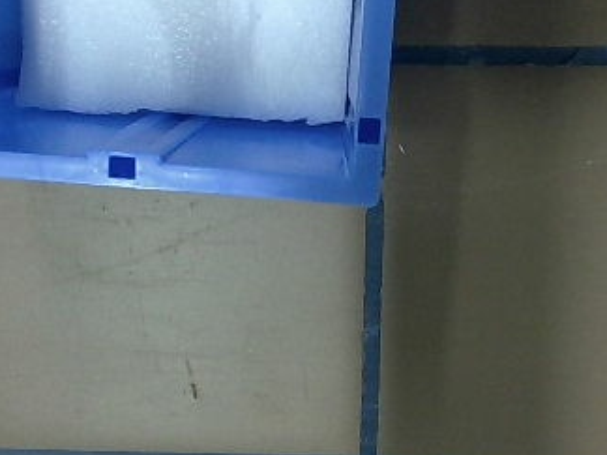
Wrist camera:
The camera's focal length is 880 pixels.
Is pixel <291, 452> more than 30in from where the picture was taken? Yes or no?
No

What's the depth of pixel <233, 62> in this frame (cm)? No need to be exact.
Roughly 43cm from the viewpoint.

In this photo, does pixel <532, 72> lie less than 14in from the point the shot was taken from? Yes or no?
No

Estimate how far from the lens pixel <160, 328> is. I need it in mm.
Its depth is about 505mm.

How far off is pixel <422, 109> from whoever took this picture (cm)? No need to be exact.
46cm or so.

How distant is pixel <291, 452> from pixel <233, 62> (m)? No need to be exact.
0.23m

